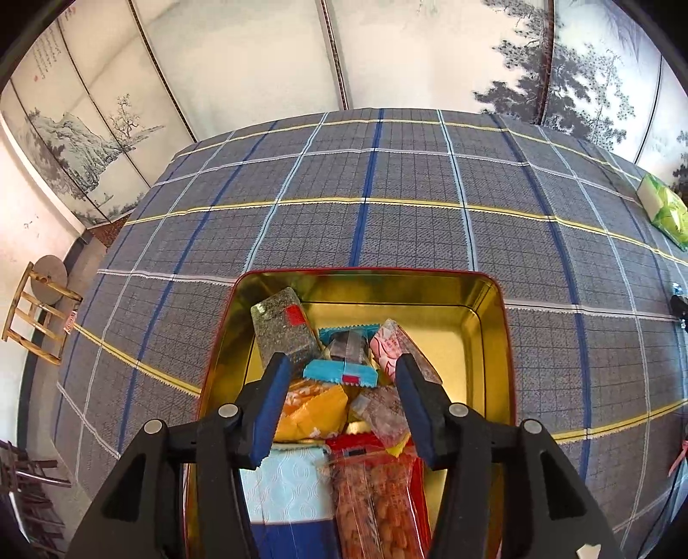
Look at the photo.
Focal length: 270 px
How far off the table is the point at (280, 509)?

3.6cm

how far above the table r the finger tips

5.4cm

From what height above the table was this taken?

18.2cm

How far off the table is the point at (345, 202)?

0.0cm

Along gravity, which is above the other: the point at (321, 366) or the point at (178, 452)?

the point at (178, 452)

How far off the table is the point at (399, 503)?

3.7cm

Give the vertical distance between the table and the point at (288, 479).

3.6cm

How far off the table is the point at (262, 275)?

4.7cm

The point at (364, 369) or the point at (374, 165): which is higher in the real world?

the point at (364, 369)

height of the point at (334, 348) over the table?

3.3cm

